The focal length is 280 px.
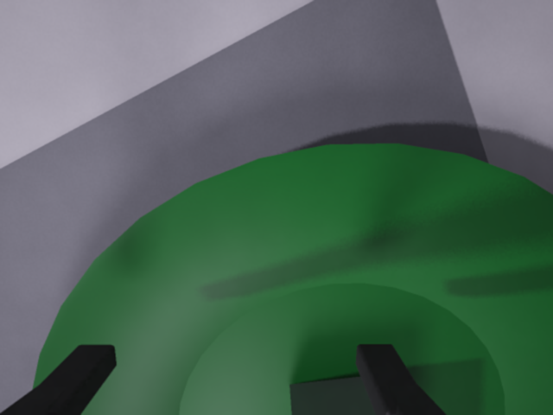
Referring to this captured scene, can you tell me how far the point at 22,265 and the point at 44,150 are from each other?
46mm

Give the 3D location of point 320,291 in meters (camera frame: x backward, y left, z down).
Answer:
(-0.109, -0.017, 0.032)

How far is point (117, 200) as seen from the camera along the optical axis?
0.105m

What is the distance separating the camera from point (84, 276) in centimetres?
9.4

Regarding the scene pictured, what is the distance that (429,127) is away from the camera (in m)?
0.101

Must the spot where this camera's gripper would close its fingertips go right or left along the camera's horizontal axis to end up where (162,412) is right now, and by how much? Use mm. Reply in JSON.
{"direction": "left", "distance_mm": 35}

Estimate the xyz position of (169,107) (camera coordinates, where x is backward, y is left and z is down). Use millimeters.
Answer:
(-98, 37, -34)

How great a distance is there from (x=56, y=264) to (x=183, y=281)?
0.053 m

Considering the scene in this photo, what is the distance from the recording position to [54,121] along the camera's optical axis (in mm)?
99

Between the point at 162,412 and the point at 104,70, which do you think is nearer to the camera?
the point at 104,70

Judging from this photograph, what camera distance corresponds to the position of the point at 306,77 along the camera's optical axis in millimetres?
97

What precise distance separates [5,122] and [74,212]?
1.47 inches

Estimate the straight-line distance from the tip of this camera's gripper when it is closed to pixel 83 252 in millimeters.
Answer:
72

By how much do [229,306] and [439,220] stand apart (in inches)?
3.15

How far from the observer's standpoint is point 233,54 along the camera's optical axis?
9.5cm

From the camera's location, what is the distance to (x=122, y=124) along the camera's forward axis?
0.099 metres

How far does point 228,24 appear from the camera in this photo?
94 millimetres

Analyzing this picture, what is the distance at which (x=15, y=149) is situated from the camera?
10.1 centimetres

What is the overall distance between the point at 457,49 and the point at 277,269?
0.097 meters

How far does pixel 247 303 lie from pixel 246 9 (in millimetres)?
102

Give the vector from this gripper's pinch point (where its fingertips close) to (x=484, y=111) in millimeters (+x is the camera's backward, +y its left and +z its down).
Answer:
(-17, -85, -77)

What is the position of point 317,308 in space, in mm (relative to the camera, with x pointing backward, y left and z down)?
(-110, -16, 39)
